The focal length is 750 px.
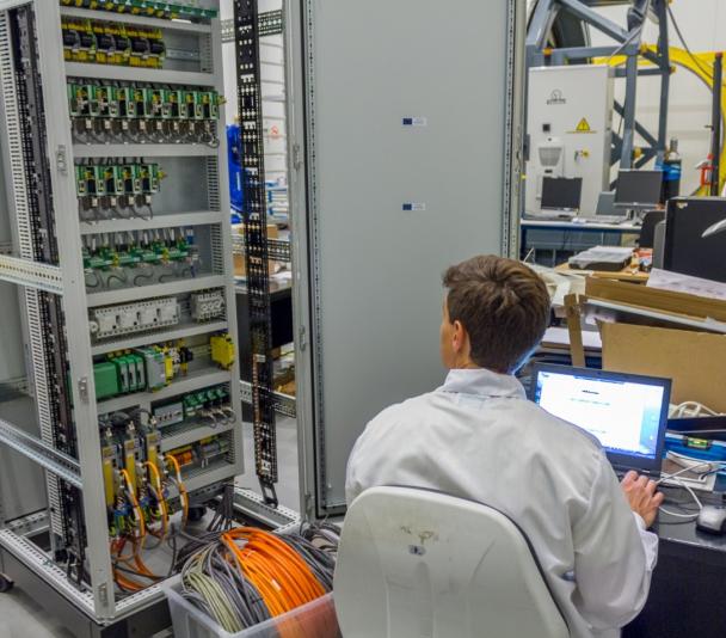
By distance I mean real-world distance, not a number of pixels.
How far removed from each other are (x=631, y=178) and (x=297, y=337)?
4714mm

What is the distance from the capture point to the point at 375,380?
122 inches

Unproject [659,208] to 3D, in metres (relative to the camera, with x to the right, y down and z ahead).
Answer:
(2.46, -0.92, 6.25)

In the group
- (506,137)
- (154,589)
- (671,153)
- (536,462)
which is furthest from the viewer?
(671,153)

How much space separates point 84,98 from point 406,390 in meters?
1.66

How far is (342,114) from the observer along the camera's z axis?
111 inches

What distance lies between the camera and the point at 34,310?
8.20 feet

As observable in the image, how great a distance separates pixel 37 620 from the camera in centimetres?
268

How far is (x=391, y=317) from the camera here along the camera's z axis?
10.1 feet

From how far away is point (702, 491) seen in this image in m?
1.93

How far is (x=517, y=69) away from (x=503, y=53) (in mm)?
86

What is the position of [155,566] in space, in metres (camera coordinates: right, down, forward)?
(-0.81, 0.97, 2.94)

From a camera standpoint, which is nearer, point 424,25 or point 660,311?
point 660,311

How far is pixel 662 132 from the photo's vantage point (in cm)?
737

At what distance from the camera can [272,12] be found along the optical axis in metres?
2.78

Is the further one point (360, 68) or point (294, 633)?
point (360, 68)

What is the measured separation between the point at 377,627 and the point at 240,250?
3.83 meters

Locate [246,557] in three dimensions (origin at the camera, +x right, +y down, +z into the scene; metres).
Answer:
(-0.35, 0.71, 2.23)

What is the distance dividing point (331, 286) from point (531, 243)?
4.16 metres

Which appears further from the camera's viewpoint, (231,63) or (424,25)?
(231,63)

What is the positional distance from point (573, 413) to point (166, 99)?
5.60ft

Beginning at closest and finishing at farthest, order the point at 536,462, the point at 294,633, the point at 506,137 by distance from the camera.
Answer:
the point at 536,462 < the point at 294,633 < the point at 506,137

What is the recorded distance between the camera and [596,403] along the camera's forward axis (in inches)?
80.3
